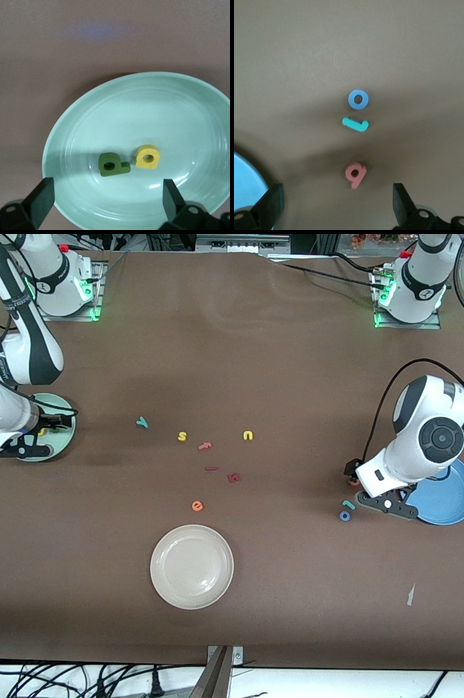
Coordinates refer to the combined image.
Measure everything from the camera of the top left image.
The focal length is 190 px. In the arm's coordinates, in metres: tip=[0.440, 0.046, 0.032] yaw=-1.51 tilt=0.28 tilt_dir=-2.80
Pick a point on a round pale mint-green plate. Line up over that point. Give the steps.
Round pale mint-green plate: pixel (198, 119)
Spot straight below the gripper: (109, 163)
Error right in the picture ≈ 0.091 m
Error up in the picture ≈ 0.044 m
Picture right, in the arm's axes = (cos(yaw), sin(yaw)) = (cos(-1.51), sin(-1.51)) = (0.061, -0.998)
Picture up, in the arm's axes = (-sin(yaw), cos(yaw)) = (0.998, 0.061)
Move = error right × picture right + error up × picture up = 0.091 × (0.061, -0.998) + 0.044 × (0.998, 0.061) = (0.049, -0.088) m
Target = tip + move = (0.440, 0.046) + (0.049, -0.088) = (0.489, -0.042) m
Length of the move = √(0.049² + (-0.088)²) = 0.101 m
Lined up to begin with (within 0.02 m)? 0.101 ≥ 0.02, so no
